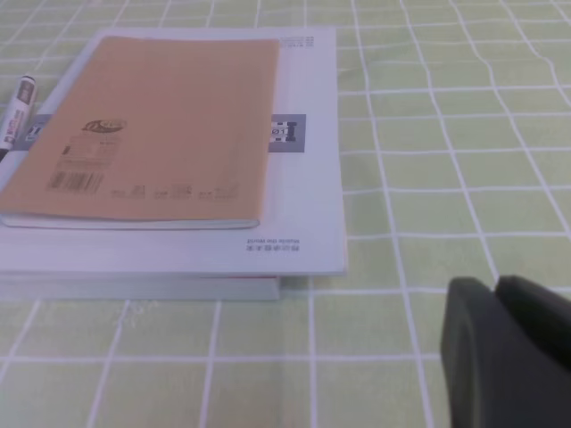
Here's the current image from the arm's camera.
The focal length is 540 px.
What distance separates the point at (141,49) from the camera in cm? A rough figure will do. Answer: 42 centimetres
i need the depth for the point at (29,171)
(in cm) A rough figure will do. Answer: 31 centimetres
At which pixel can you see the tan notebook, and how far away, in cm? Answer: (153,125), 34 centimetres
